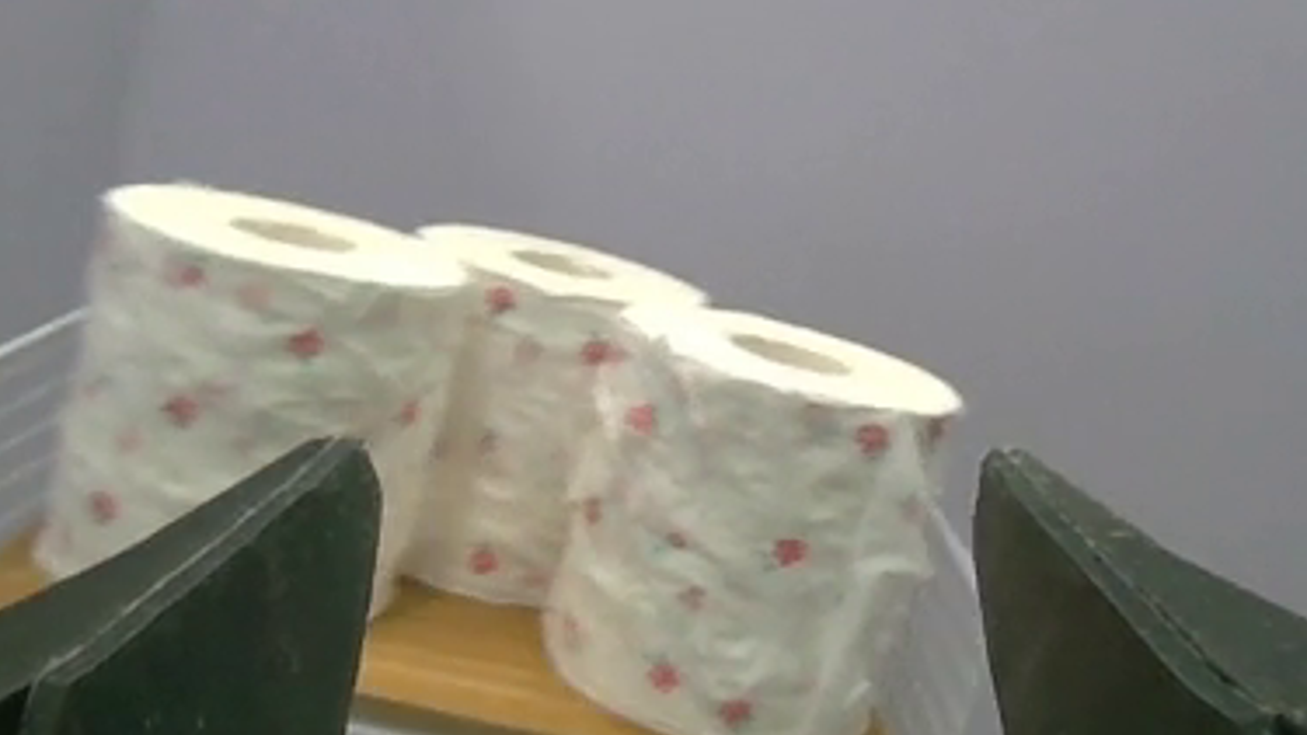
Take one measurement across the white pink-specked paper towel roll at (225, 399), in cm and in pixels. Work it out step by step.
Actual size ≈ 10.4 cm
Edges: (77, 370), (429, 441)
Size in the image = sqrt((429 - 77)^2 + (441 - 370)^2) = 359 px
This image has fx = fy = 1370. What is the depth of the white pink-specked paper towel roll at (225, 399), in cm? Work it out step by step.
Depth = focal length * actual size / size in the image = 1370 * 10.4 / 359 = 39.7 cm
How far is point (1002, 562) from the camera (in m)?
0.132
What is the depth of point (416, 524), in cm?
45.8
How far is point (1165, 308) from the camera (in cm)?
62.8
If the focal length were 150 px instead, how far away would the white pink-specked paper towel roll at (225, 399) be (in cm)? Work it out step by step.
Depth = focal length * actual size / size in the image = 150 * 10.4 / 359 = 4.3 cm
